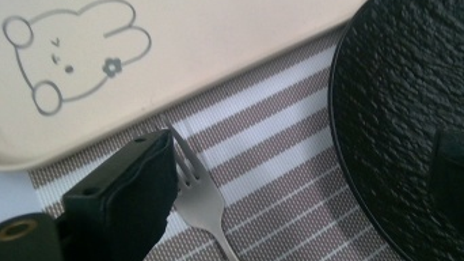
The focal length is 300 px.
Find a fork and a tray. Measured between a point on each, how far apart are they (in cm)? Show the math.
Fork: pixel (200, 201), depth ≈ 15.8 cm
Tray: pixel (120, 34), depth ≈ 18.0 cm
Offset in the image plane ≈ 11.1 cm
Depth offset = 18.0 - 15.8 = 2.2 cm
Distance = sqrt(offset in the image plane^2 + depth offset^2) = sqrt(11.1^2 + 2.2^2) = 11.3 cm
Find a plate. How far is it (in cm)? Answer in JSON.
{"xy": [449, 59], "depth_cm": 19.4}
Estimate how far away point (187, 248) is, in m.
0.15
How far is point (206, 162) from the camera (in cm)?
16.6
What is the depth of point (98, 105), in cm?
16.6
